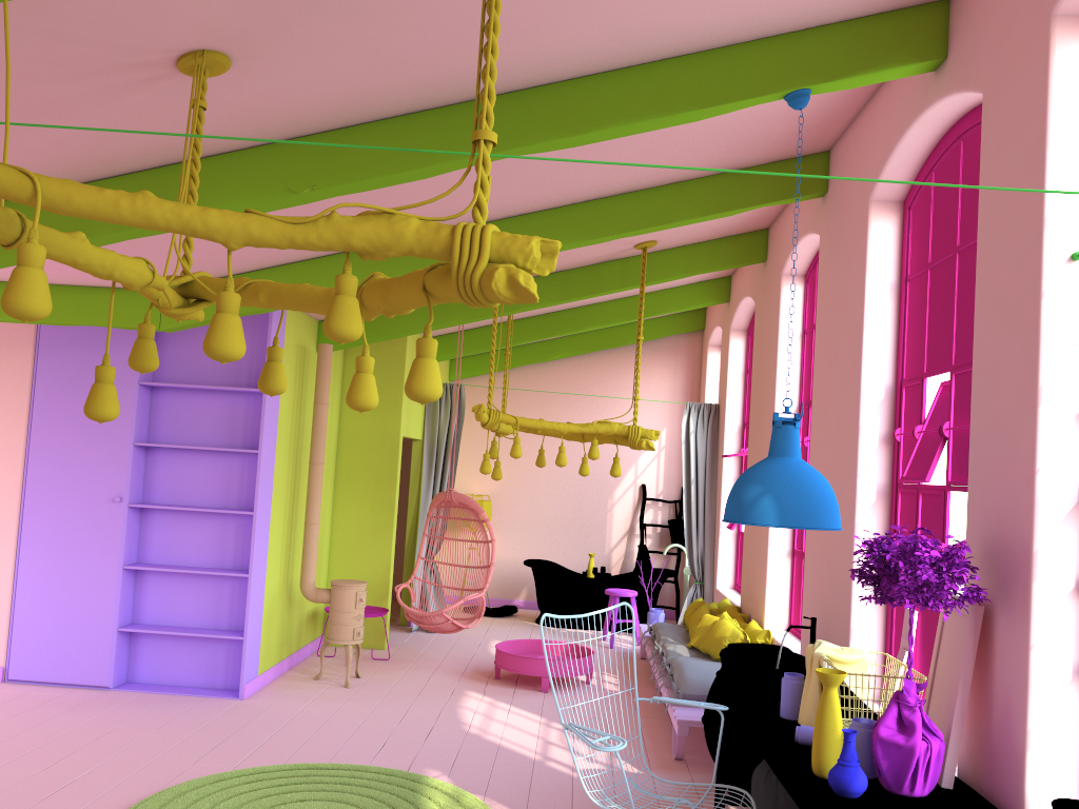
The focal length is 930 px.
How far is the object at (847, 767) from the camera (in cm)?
326.3
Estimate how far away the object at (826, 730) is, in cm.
346.7
